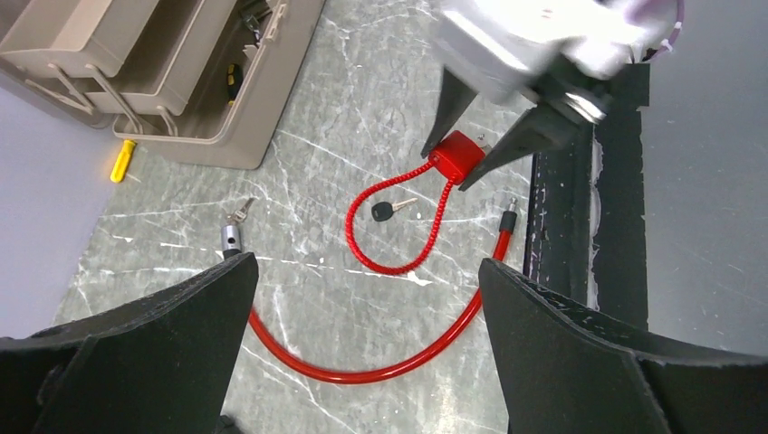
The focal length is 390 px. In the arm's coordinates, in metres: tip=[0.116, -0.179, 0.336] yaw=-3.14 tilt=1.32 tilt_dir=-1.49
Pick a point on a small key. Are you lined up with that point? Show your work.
Small key: at (382, 210)
Where the gripper would land if lowered vertically: (458, 350)
Offset right in the picture ≈ -0.089 m
Offset up in the picture ≈ 0.180 m
Picture right, in the arm's axes = (cos(yaw), sin(yaw)) = (cos(-3.14), sin(-3.14)) = (-1.000, -0.002)
Picture up, in the arm's axes = (-sin(yaw), cos(yaw)) = (0.002, -1.000)
Move = offset right · picture right + offset up · picture up = -0.089 · (-1.000, -0.002) + 0.180 · (0.002, -1.000) = (0.089, -0.180) m
Goal = tip + move = (0.116, -0.179) + (0.089, -0.180) = (0.205, -0.359) m
Distance to move = √(0.089² + (-0.180)²) = 0.201 m
Lined up (within 0.02 m)? 0.201 ≥ 0.02, so no
